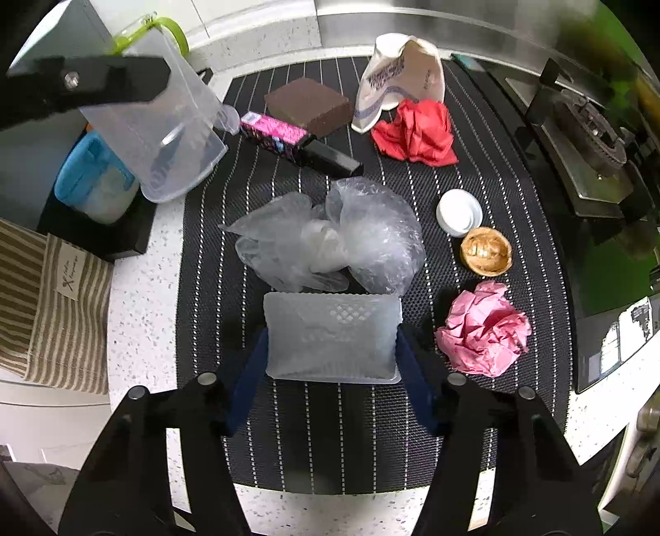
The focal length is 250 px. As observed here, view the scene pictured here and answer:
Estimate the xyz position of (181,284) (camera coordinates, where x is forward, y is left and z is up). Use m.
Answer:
(0.173, 0.115, -0.013)

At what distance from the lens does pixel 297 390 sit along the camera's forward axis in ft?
0.467

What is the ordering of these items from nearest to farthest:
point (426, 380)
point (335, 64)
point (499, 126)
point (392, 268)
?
1. point (426, 380)
2. point (392, 268)
3. point (499, 126)
4. point (335, 64)

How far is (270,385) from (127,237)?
7.58 inches

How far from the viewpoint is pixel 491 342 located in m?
0.109

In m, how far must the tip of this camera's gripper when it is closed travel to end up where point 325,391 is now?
0.040

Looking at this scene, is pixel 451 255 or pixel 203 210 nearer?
pixel 451 255

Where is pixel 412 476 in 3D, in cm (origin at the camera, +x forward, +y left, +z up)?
(11.5, -5.4, -13.5)

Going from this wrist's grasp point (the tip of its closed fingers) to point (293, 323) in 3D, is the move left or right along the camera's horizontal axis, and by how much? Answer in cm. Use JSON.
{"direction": "left", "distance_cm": 1.8}

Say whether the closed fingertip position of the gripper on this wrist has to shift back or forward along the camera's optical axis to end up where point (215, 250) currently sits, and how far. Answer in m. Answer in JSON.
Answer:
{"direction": "forward", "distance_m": 0.048}

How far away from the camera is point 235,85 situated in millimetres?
250

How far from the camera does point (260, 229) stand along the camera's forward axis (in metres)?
0.142

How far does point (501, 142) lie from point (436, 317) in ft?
0.598

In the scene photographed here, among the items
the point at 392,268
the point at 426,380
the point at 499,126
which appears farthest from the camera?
the point at 499,126

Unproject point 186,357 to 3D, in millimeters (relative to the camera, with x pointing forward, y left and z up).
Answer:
(156, 104, -66)

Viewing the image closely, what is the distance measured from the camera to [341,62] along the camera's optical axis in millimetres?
239

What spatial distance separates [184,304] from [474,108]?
326 mm

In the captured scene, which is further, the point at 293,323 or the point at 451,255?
the point at 451,255

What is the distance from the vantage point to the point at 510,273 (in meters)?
0.146

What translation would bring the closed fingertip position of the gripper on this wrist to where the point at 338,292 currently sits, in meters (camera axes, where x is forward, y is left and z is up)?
(0.026, -0.005, 0.021)

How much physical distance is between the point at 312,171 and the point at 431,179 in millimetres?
90

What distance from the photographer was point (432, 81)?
0.138 metres

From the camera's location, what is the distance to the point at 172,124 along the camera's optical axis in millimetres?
77

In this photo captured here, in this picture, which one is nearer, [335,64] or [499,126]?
[499,126]

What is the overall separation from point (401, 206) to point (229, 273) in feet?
0.404

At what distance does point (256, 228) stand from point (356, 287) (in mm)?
70

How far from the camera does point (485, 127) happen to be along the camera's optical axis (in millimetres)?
186
